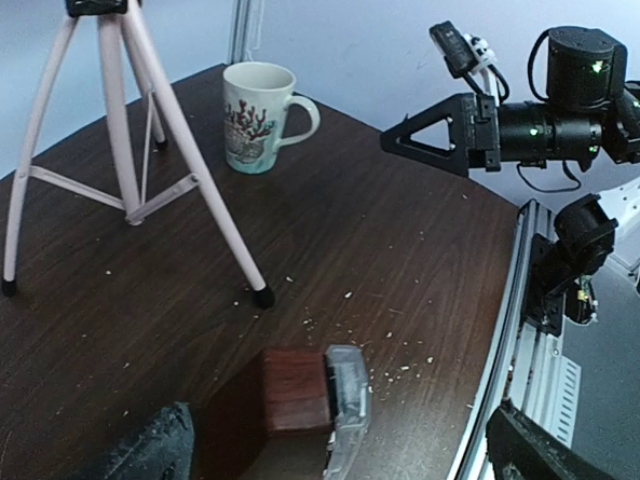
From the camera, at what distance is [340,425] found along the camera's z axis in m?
0.128

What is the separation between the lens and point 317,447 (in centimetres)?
13.6

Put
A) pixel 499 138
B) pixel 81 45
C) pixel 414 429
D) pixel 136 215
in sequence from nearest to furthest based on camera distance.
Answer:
1. pixel 499 138
2. pixel 414 429
3. pixel 136 215
4. pixel 81 45

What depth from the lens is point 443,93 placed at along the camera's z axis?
0.612m

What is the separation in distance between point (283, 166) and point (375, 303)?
0.823 ft

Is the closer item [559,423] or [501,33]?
[559,423]

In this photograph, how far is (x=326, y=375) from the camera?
0.449ft

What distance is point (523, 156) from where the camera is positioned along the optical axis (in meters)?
0.284

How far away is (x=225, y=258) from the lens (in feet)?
1.328

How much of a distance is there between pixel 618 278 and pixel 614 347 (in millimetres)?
190

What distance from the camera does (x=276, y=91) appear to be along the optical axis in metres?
0.408

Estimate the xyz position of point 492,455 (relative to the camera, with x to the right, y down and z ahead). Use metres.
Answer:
(0.049, 0.062, 0.083)

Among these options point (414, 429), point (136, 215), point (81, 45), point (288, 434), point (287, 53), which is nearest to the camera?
point (288, 434)

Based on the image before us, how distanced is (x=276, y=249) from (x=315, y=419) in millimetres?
311

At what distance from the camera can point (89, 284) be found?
342 millimetres

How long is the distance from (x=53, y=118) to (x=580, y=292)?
2.929 feet

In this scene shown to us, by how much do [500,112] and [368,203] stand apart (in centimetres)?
26.4

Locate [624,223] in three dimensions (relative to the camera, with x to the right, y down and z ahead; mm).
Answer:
(380, -22, 343)

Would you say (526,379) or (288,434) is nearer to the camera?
(288,434)

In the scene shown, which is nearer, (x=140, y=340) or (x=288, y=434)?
(x=288, y=434)

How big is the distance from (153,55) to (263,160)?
0.274m

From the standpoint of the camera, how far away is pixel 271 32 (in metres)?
0.717

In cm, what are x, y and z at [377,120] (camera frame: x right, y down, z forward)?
(11.7, -24.8, 71.8)
